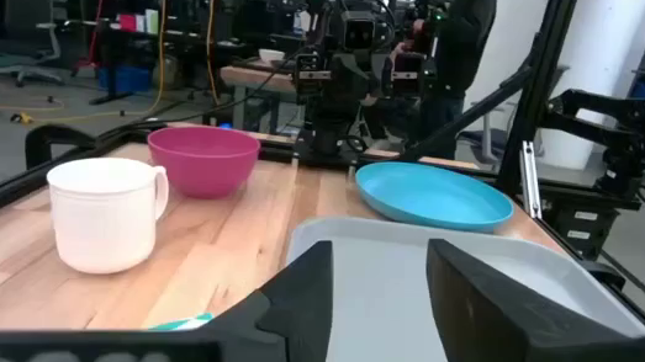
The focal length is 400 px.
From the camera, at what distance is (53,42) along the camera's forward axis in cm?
436.2

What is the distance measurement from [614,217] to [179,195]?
809 millimetres

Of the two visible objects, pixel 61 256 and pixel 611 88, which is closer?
pixel 61 256

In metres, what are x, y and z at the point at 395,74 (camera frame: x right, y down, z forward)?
(0.108, -0.157, 0.586)

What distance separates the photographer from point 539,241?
57.2 centimetres

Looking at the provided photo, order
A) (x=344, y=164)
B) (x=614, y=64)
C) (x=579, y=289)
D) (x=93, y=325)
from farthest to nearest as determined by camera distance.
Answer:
(x=614, y=64) > (x=344, y=164) > (x=579, y=289) > (x=93, y=325)

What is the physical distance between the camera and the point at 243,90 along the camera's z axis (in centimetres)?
216.8

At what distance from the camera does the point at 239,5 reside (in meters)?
3.657

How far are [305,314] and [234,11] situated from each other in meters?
3.978

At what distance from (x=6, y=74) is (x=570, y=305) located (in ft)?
19.259

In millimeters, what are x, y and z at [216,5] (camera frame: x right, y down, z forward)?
(-945, -1577, 3664)

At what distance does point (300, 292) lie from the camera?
7.4 centimetres

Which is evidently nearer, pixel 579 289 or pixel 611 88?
pixel 579 289

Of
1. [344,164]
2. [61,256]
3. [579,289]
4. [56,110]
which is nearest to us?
[61,256]

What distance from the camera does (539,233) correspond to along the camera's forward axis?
1.971 feet

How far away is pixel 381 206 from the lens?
0.572 m

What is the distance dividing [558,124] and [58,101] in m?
4.758

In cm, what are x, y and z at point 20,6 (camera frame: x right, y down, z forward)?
(-304.8, -176.5, 424.4)

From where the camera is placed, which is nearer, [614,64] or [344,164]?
[344,164]

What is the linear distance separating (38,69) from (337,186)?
17.517 ft

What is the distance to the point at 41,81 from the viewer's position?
4900mm

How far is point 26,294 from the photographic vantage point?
346 millimetres

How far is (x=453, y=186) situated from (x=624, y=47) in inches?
147.59
